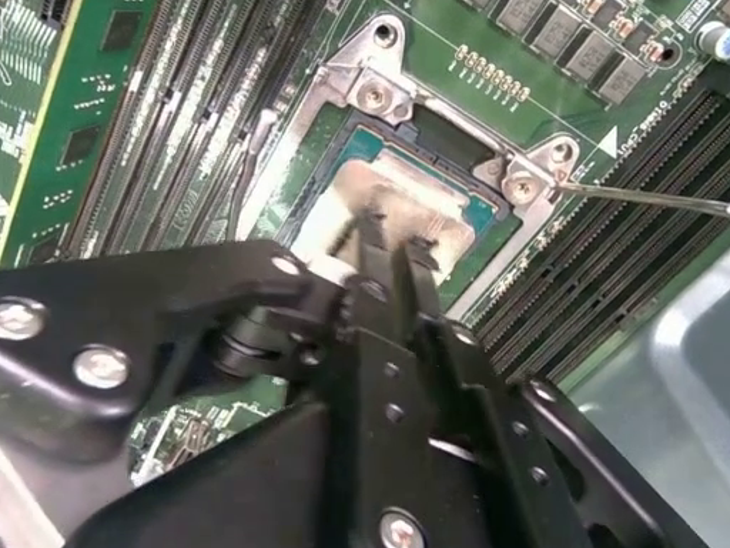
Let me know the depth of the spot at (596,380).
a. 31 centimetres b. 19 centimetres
b
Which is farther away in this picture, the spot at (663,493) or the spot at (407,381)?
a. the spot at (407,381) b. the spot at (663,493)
b
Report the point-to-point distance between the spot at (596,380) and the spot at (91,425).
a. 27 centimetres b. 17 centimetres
b
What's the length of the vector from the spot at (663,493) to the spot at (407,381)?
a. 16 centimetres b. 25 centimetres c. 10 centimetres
c
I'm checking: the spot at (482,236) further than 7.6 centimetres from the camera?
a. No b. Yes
b
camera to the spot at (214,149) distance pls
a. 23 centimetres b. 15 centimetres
b
